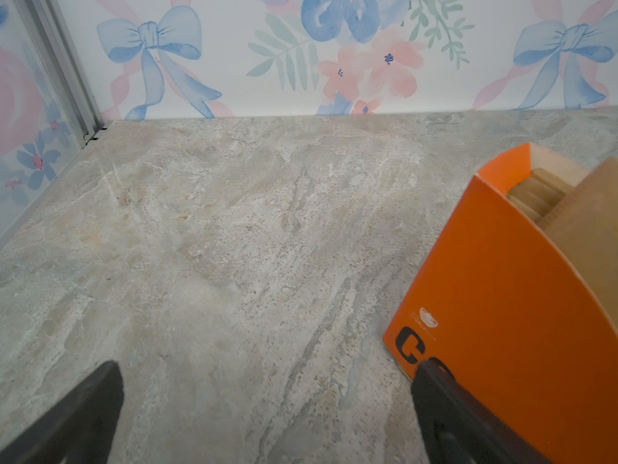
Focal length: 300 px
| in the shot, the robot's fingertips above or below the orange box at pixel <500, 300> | below |
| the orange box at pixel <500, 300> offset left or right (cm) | 9 right |
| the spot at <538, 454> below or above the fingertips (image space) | below |
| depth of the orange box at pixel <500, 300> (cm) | 11 |
